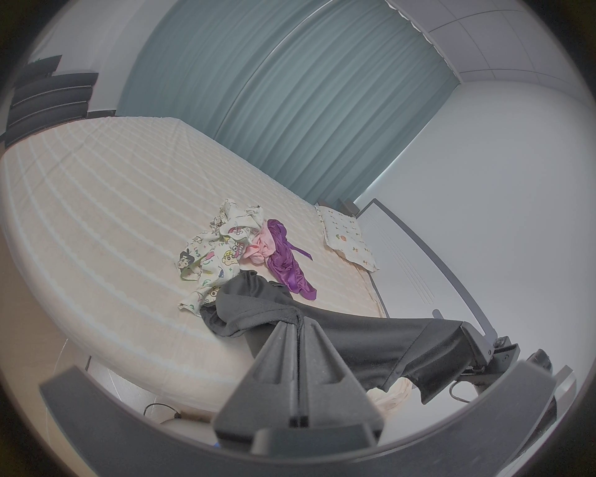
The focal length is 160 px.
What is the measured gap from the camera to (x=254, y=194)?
0.888m

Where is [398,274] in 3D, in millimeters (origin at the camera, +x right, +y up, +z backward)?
(634, -225, -897)

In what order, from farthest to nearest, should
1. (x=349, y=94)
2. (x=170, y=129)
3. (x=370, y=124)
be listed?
(x=370, y=124), (x=349, y=94), (x=170, y=129)

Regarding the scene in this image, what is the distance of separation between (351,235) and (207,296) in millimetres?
1059

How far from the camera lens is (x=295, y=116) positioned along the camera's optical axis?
1335 mm

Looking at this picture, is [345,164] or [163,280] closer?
[163,280]

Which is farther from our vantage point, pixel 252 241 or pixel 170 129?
pixel 170 129

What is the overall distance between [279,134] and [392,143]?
1228 mm

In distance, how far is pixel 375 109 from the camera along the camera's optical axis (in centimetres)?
126.2

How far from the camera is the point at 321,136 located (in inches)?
57.01

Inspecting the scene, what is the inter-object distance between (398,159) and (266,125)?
144.4 centimetres

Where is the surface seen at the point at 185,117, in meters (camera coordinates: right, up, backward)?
(-1.193, 1.294, -1.250)

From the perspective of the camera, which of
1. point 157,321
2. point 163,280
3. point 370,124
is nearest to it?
point 157,321

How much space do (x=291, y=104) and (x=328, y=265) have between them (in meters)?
1.503

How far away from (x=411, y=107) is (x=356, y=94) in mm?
653

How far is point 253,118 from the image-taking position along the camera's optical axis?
133.0cm

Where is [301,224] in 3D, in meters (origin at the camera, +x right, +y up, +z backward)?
(0.027, 0.086, -1.006)

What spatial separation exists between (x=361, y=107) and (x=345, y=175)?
75.1 centimetres

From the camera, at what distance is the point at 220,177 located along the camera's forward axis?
780 millimetres

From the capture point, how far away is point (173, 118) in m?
0.967

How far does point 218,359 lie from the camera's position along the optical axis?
0.253 meters

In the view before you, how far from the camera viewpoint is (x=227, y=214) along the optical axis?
0.479m

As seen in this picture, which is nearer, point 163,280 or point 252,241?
point 163,280
